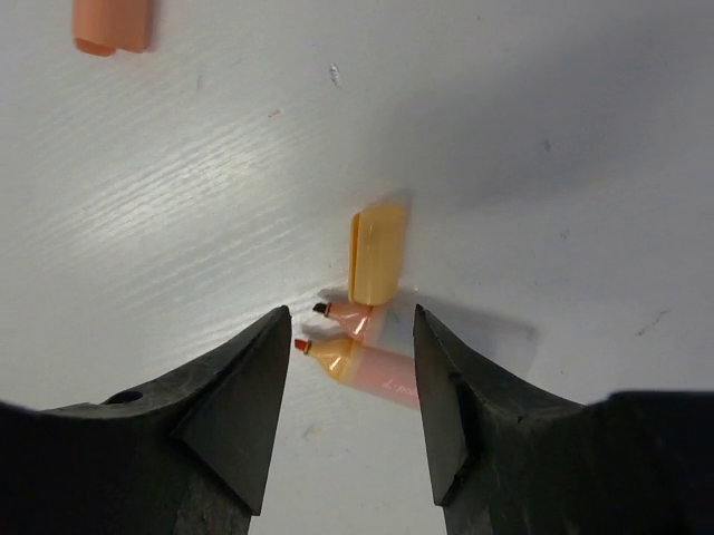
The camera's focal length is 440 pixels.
Input: Would light from a torch held at the yellow cap seen at x=377, y=233 have to travel right or left across the picture to reach the orange cap seen at x=107, y=27?
A: left
B: right
Output: A
Input: From the camera's viewpoint, should the orange cap seen at x=107, y=27 be moved left or right to close the sideways gap to the yellow cap seen at x=377, y=233?
A: left
B: right
Output: B
